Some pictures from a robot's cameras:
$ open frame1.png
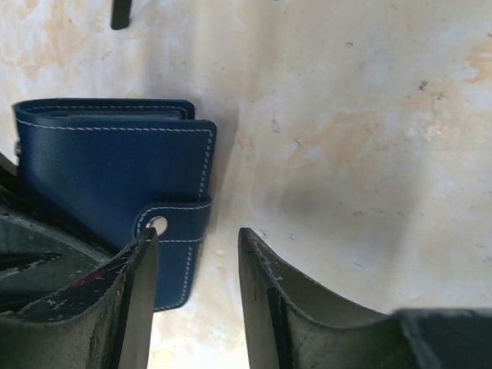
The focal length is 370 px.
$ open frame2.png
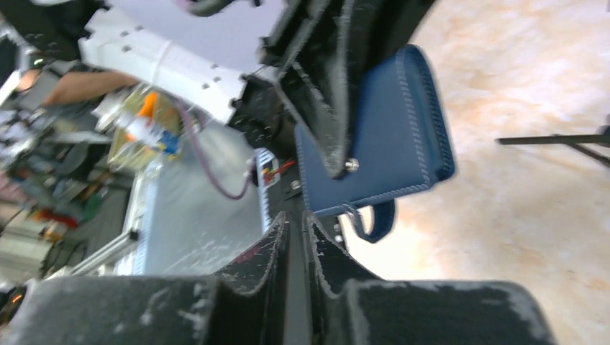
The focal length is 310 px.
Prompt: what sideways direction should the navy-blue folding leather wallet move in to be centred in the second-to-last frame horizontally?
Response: right

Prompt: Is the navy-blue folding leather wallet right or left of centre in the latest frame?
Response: right

